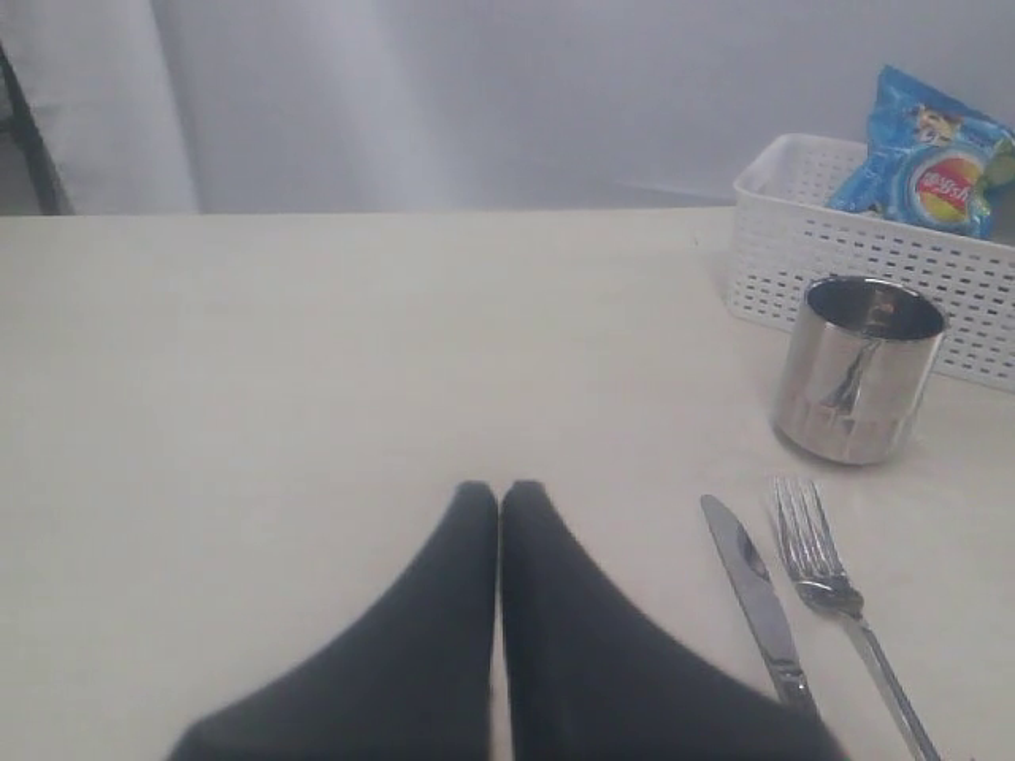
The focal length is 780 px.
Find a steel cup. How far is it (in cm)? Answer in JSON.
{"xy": [857, 368], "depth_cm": 37.3}
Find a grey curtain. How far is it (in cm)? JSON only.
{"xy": [476, 95], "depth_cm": 83.7}
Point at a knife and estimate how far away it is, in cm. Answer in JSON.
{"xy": [754, 595], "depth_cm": 33.6}
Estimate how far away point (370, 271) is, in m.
0.583
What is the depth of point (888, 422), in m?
0.387
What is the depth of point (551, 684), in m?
0.064
